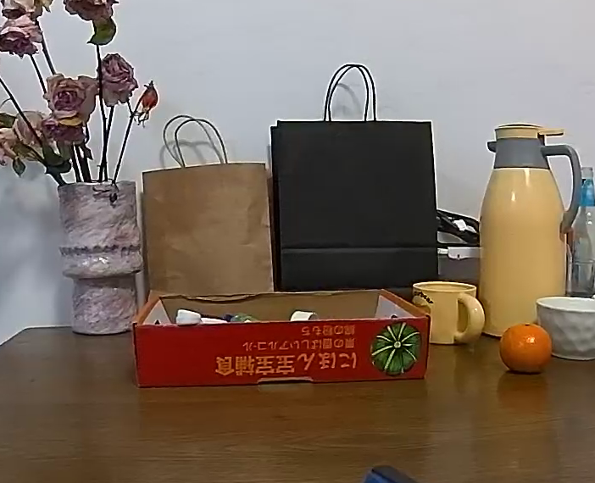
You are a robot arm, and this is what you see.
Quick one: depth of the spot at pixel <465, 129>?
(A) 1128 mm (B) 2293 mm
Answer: (A) 1128 mm
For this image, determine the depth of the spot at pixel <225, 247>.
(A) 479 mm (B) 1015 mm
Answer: (B) 1015 mm
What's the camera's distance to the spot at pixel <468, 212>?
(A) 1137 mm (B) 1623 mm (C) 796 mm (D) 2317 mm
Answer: (A) 1137 mm
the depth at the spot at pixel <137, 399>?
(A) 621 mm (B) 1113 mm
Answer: (A) 621 mm
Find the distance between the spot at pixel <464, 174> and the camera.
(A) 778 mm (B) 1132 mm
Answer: (B) 1132 mm
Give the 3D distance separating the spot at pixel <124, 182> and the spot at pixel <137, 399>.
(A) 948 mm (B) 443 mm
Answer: (B) 443 mm
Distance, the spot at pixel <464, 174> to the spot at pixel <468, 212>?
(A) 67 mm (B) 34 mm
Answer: (A) 67 mm
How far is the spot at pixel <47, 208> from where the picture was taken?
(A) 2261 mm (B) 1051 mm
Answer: (B) 1051 mm
